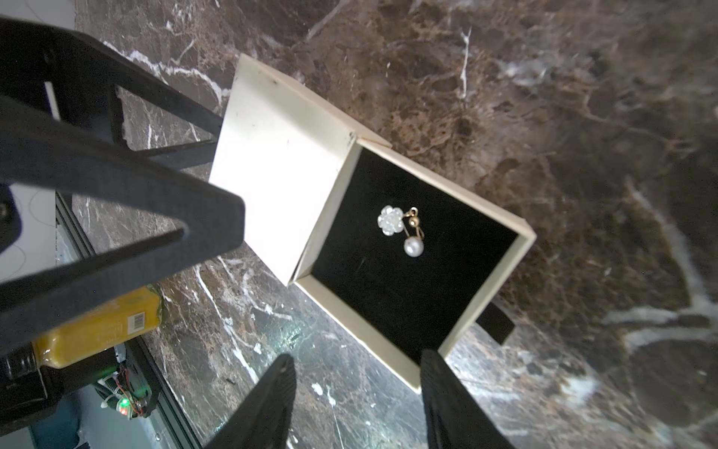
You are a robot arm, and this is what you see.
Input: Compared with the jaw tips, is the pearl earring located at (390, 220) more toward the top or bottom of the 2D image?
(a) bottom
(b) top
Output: (b)
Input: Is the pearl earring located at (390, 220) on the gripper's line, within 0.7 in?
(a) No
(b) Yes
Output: (a)
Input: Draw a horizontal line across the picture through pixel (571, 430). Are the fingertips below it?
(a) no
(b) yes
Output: (a)
